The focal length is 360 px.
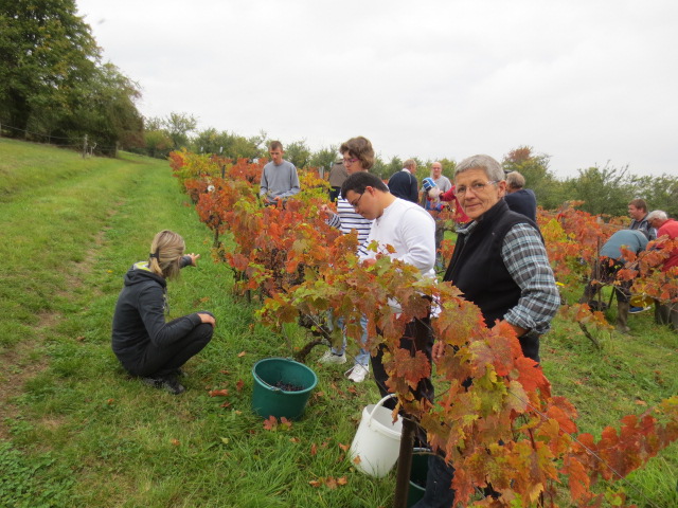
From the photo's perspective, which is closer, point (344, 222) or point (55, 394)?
point (55, 394)

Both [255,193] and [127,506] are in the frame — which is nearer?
[127,506]

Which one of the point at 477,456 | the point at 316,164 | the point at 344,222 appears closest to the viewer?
the point at 477,456

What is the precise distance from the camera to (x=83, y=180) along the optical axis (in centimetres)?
1215

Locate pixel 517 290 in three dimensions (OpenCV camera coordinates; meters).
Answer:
(0.83, 0.17, 1.67)

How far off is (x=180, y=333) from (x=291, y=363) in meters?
0.86

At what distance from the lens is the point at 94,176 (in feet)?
46.0

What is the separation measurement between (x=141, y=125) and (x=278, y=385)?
36.3 metres

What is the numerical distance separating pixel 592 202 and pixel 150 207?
2242cm

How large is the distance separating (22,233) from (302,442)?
18.5ft

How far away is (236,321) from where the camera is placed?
3889 millimetres

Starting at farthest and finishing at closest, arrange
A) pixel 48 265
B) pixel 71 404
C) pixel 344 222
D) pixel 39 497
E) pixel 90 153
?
pixel 90 153 > pixel 48 265 > pixel 344 222 > pixel 71 404 > pixel 39 497

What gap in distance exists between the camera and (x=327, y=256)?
282cm

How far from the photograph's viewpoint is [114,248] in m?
6.05

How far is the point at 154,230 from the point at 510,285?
7.29m

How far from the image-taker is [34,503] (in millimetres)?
1783

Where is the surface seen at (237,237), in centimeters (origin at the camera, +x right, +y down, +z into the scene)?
(-109, -18, 387)

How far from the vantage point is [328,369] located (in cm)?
337

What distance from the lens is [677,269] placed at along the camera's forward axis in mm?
4945

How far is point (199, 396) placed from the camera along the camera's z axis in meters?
2.74

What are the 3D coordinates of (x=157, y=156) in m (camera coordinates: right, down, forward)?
(-24.11, -13.00, 47.47)

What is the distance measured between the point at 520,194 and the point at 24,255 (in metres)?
5.76

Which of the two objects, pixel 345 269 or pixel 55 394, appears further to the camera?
pixel 55 394
